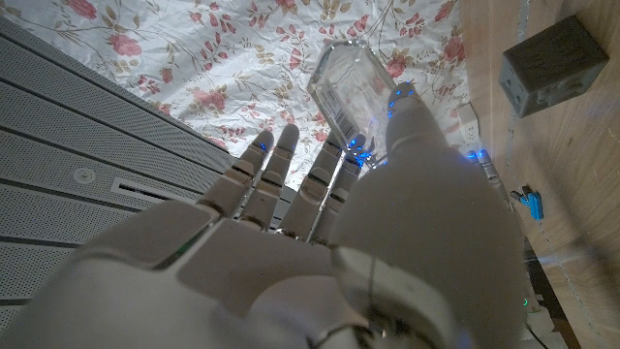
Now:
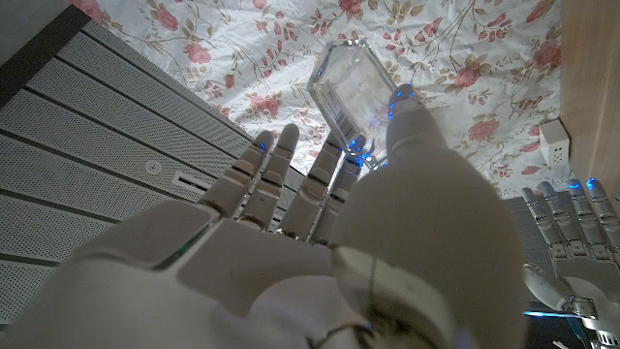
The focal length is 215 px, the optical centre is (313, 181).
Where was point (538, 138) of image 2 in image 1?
[457, 119]
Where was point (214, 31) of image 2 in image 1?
[142, 21]
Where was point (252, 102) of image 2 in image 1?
[195, 97]
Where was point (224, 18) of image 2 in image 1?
[151, 8]
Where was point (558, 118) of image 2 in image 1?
[469, 102]
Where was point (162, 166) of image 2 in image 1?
[96, 173]
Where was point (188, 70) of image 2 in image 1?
[115, 63]
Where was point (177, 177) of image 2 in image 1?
[117, 185]
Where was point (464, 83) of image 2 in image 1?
[393, 74]
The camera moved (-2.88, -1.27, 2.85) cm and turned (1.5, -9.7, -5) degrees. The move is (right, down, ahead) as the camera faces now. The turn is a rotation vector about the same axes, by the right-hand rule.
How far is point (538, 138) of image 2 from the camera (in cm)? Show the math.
Same point in image 1: (457, 119)
Lens distortion: small
Without the rotation = (457, 119) rotated by (-1.5, 9.7, 5) degrees = (521, 133)
Parallax in x = 521 − 538 = -17 px
Pixels from centre = 521 − 313 = 208 px
Depth = (focal length × move right − pixels from centre × move ahead) ÷ parallax = (215 × (-2.88) − 208 × 2.85) ÷ (-17) = (-619.2 − 592.8) ÷ (-17) = -1212 ÷ (-17) = 71.3 cm
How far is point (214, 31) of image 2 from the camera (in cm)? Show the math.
Same point in image 1: (142, 21)
Lens distortion: small, but non-square pixels can throw off triangulation
Estimated depth ≈ 53.2 cm
